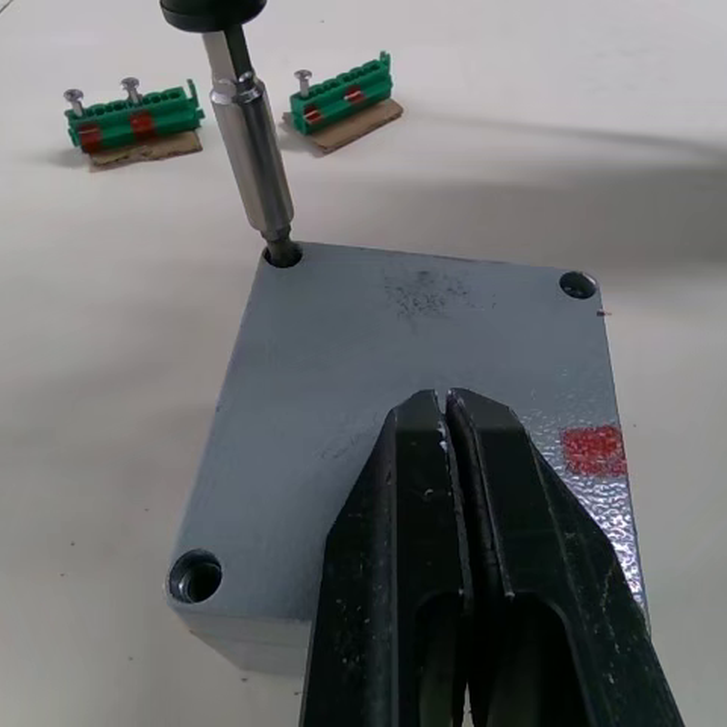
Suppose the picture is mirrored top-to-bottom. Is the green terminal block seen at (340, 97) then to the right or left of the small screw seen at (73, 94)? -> right
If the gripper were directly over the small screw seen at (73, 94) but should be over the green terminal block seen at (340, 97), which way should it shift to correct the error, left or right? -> right
